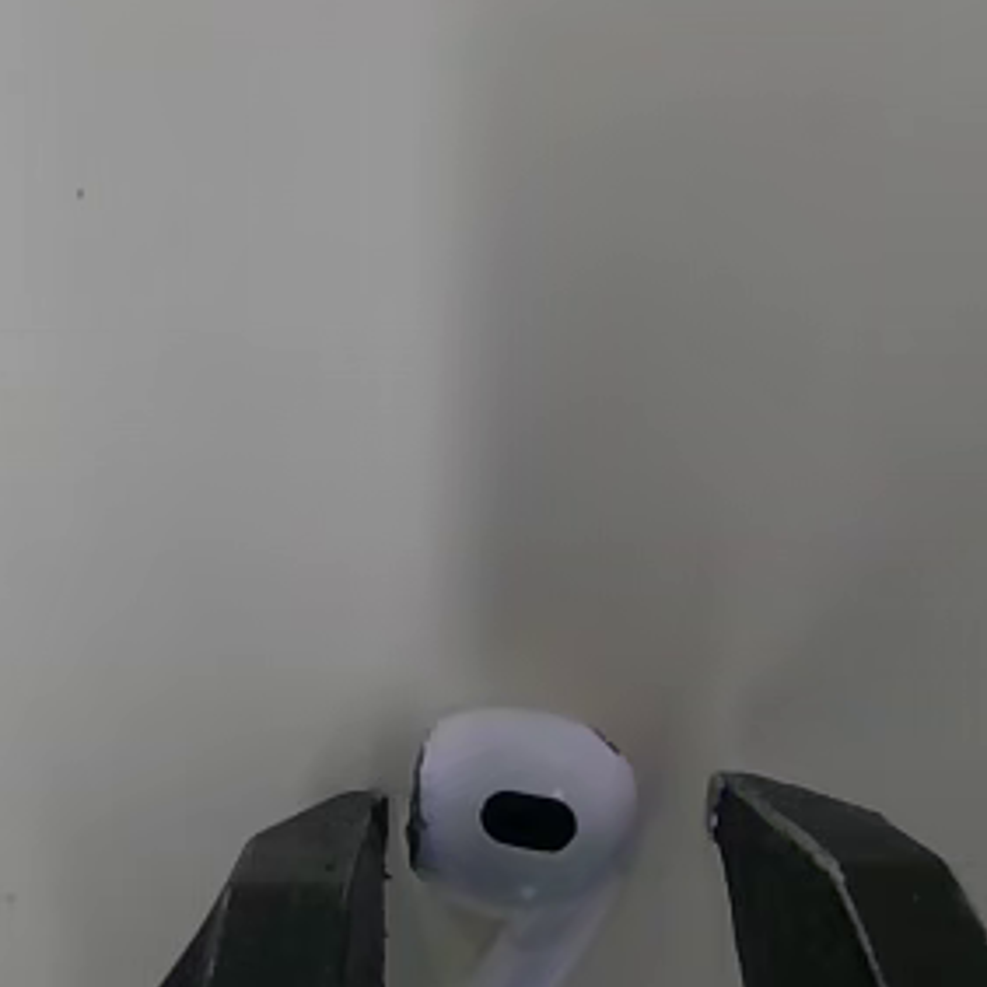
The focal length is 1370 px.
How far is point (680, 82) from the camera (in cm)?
8.5
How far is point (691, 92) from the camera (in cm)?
8.5
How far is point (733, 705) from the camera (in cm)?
9.9
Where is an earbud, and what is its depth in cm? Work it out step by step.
Location: (526, 799)
Endpoints: (420, 875), (606, 907)
Size in the image = sqrt((606 - 420)^2 + (907 - 875)^2) = 189 px
True size ≈ 1.3 cm
Distance from the camera = focal length * true size / size in the image = 1370 * 1.3 / 189 = 9.4 cm
